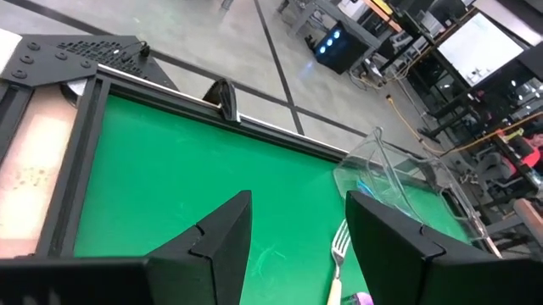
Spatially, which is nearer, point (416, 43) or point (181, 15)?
point (181, 15)

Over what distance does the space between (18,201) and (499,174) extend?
4.52 metres

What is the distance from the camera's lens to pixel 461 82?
15.022ft

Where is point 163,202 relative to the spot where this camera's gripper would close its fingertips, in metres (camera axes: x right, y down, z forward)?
(-0.116, 0.027, 0.152)

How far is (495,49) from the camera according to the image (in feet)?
13.95

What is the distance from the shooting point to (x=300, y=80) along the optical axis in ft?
8.76

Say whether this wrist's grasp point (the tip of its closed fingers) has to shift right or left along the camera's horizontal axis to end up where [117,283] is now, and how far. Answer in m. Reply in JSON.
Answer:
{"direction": "left", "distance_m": 0.031}

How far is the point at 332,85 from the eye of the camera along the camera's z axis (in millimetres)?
3123

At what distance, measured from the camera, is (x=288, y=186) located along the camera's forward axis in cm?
38.6

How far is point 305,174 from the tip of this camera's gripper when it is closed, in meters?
0.32

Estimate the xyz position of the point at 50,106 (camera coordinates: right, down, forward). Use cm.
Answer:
(-20.6, -4.5, 25.0)

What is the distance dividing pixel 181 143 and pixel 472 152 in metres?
4.49

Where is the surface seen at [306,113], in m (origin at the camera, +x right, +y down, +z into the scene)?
(0.277, -0.360, 2.354)

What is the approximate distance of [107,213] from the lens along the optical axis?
226 millimetres

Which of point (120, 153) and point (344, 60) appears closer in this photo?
point (120, 153)

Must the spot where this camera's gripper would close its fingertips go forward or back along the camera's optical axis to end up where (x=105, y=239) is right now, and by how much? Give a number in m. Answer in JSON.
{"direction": "forward", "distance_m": 0.105}

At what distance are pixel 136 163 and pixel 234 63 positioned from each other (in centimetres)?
199.7

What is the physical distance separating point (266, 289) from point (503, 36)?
18.392ft

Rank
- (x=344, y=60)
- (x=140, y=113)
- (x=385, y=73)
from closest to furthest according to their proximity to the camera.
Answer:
(x=140, y=113)
(x=344, y=60)
(x=385, y=73)

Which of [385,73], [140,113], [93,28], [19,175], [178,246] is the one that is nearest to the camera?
[178,246]

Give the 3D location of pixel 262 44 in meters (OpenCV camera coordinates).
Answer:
(-0.113, -1.066, 2.635)

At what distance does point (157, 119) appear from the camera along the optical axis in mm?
313

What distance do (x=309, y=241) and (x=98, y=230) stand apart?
234 millimetres

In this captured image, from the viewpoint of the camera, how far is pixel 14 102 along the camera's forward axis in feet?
0.72

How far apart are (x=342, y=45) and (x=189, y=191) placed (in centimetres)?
326.9

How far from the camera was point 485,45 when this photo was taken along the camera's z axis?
171.32 inches

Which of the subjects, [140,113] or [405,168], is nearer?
[140,113]
